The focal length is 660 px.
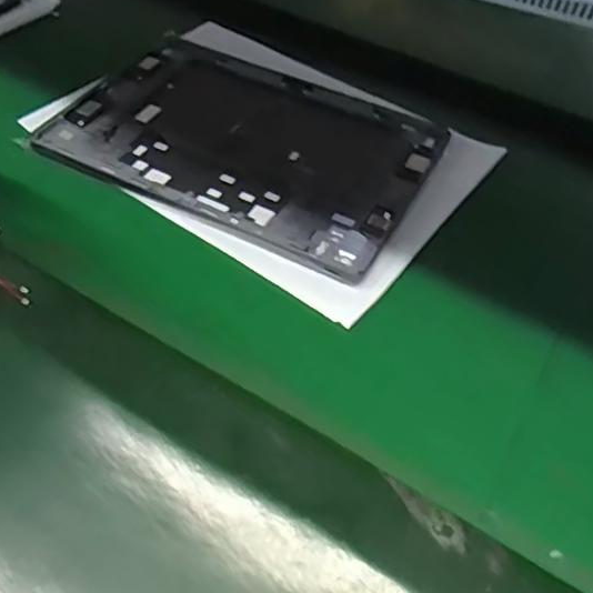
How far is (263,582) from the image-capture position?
28.1 centimetres

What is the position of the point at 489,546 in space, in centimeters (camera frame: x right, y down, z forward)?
(8.3, 10.8, 28.9)

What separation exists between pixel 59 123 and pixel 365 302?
261 mm

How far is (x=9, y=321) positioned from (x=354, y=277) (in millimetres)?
198

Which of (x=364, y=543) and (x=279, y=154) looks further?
(x=279, y=154)

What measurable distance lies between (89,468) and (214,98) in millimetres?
292

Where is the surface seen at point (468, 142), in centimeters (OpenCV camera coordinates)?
(12.5, -11.2, 47.3)

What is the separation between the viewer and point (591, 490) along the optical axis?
38.2 centimetres

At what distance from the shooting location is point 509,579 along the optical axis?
280mm

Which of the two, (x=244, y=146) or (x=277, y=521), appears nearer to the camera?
(x=277, y=521)

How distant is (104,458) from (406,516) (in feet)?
0.476

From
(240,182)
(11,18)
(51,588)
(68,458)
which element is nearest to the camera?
(51,588)

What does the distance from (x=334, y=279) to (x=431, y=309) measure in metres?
0.085

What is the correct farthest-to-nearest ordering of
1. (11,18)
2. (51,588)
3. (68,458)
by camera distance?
(11,18) > (68,458) > (51,588)

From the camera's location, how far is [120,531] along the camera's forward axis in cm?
29.8

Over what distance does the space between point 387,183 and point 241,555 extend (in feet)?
0.840

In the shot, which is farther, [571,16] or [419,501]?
[571,16]

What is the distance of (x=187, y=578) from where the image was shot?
0.286m

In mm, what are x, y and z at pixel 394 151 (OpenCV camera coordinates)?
(70, -103, 461)

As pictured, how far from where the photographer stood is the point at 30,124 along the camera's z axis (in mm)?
459

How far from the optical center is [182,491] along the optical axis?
30.4 centimetres

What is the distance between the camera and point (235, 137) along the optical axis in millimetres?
466

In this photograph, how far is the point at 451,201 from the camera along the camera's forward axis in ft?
1.419
